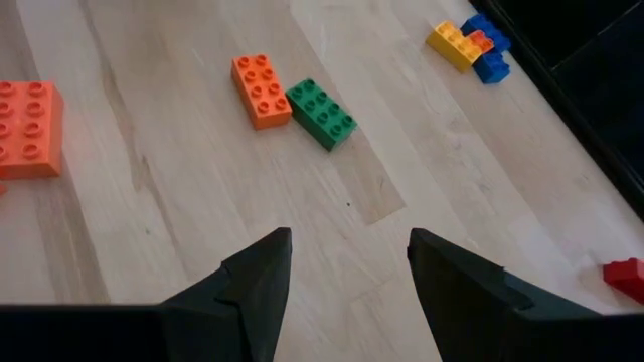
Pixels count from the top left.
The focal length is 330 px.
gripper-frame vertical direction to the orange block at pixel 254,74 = up
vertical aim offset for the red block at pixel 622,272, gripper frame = down 0.141 metres
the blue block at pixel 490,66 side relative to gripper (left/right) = right
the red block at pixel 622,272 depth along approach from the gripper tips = 0.175 metres
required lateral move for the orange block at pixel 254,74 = left
